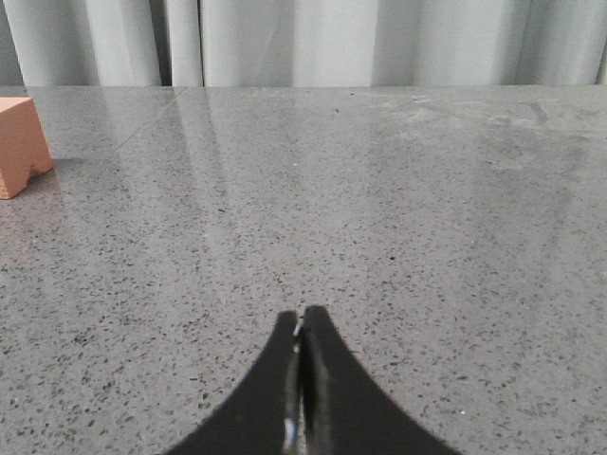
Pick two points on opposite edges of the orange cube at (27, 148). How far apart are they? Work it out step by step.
Actual span ≈ 6.9 cm
Edges: (27, 97), (27, 186)
Apparent span = 186 - 97 = 89 px
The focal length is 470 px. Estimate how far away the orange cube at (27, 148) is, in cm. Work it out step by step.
Distance = focal length * actual span / apparent span = 470 * 6.9 / 89 = 36.4 cm
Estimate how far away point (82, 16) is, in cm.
64.0
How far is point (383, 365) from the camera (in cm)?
20.3
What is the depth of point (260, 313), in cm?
23.3
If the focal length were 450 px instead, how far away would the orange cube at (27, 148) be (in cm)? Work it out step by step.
Distance = focal length * actual span / apparent span = 450 * 6.9 / 89 = 34.9 cm
